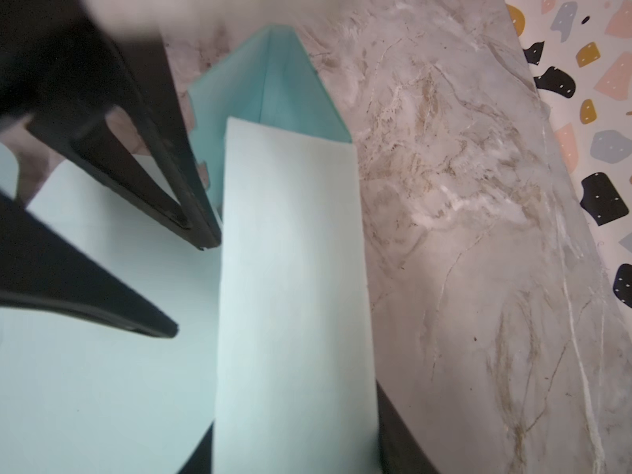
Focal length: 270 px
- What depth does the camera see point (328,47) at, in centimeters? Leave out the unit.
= 22.7
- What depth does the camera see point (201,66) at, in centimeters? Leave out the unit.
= 18.1
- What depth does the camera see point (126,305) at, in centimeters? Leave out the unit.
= 7.5
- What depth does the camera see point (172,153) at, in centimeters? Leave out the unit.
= 8.6
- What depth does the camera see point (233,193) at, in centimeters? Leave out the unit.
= 6.1
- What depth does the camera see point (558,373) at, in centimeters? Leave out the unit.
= 24.6
